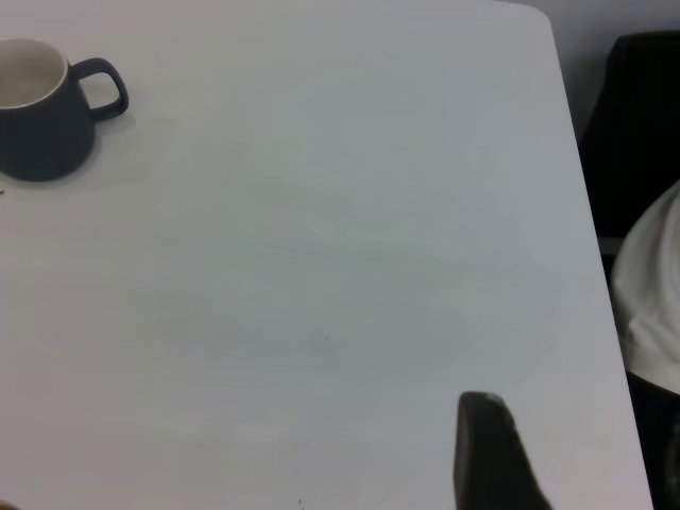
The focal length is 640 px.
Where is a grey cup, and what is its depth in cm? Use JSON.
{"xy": [36, 117], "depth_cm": 49.5}
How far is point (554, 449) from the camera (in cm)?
47.3
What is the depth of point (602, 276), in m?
0.56
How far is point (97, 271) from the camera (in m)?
0.52
